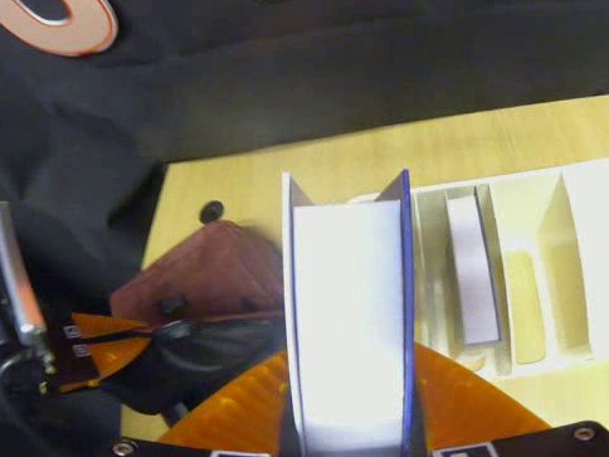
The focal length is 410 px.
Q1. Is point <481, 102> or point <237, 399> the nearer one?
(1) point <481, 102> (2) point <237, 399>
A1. (2)

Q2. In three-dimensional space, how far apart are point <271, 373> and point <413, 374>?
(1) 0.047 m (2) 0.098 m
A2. (1)

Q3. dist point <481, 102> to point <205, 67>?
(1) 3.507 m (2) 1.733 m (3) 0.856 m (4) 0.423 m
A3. (4)

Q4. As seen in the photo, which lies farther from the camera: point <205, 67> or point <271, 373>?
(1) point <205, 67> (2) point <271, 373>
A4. (1)

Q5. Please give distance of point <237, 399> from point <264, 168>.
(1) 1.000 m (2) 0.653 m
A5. (2)

